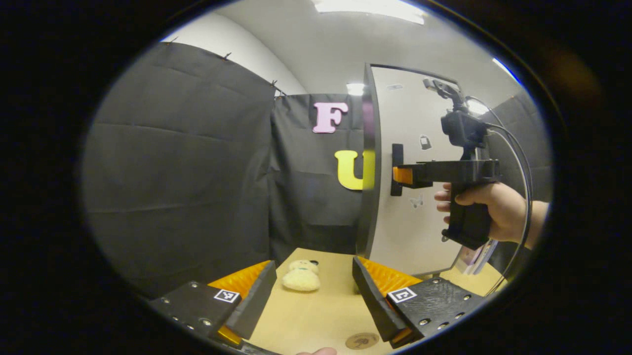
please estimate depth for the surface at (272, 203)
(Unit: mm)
Somewhere near 1104 mm.
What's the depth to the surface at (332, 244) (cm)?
Looks like 104.2 cm.
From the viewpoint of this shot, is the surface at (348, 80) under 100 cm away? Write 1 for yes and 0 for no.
0
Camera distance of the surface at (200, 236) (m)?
Close to 0.617 m.
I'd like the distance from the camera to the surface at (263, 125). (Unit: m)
Depth: 1.093 m.
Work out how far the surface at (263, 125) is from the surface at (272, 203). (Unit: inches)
Looks like 26.6 in.
